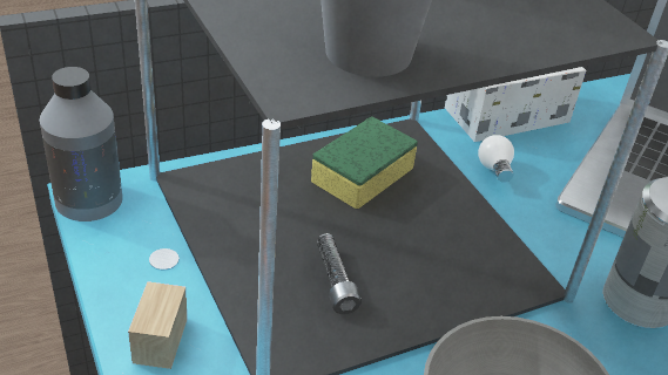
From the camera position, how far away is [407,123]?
3.081 ft

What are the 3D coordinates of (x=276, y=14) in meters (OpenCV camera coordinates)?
(-0.039, -0.117, 0.584)

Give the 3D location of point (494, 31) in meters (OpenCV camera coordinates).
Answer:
(0.110, -0.107, 0.590)

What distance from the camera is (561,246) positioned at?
812mm

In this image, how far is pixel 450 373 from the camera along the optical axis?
655 millimetres

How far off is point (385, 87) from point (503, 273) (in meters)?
0.306

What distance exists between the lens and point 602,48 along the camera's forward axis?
58.3 centimetres

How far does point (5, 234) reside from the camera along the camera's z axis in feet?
6.150

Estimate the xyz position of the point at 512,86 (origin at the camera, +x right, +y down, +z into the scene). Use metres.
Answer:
(0.186, -0.106, 0.899)

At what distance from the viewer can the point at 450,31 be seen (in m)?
0.585

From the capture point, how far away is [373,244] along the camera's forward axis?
30.99 inches

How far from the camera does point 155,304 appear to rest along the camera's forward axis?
26.30 inches

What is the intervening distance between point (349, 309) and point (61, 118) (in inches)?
11.41

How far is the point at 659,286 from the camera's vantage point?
702 mm
